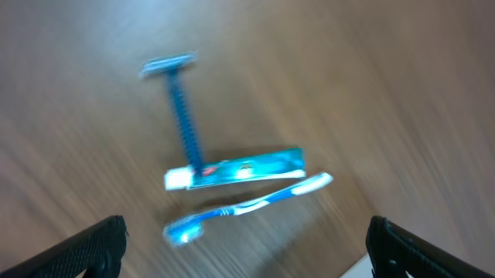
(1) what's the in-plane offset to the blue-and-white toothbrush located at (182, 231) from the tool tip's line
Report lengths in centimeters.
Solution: 6.5 cm to the left; 12.1 cm down
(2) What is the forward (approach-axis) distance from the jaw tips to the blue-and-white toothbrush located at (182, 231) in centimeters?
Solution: 11.4 cm
